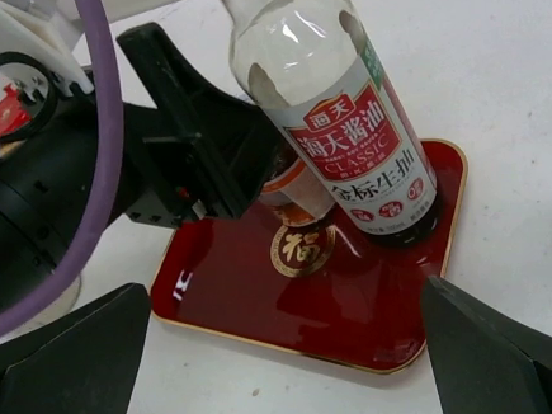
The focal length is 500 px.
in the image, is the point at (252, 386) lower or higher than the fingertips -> Lower.
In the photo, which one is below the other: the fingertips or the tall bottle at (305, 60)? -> The fingertips.
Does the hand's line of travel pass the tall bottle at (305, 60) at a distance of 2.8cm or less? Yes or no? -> Yes.
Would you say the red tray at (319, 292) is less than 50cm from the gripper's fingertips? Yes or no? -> Yes.
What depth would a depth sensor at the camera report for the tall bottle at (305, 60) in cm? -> 21
